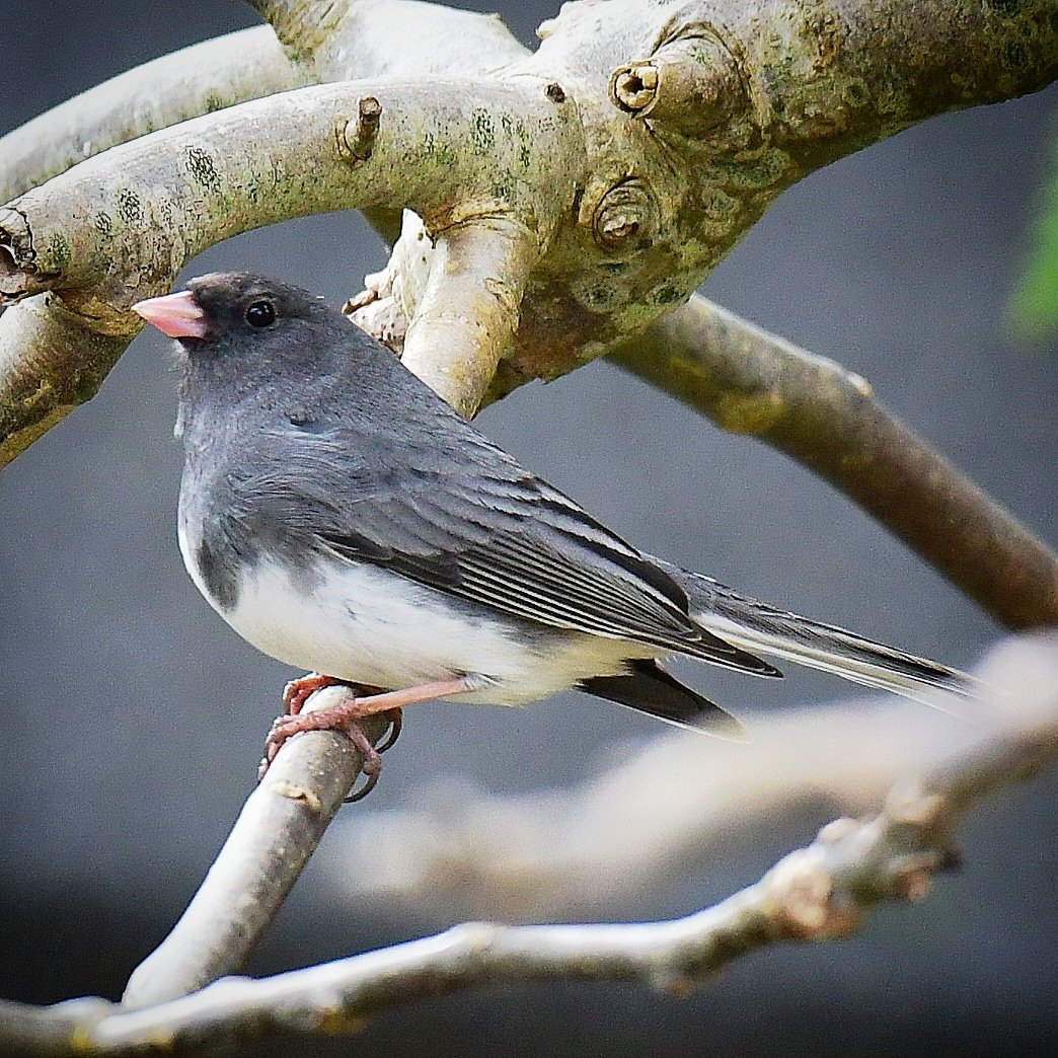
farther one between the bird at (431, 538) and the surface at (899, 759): the bird at (431, 538)
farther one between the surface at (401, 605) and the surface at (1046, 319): the surface at (401, 605)
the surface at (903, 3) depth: 0.38 m
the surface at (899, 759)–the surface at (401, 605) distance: 0.18 m
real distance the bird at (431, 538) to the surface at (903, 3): 0.12 m
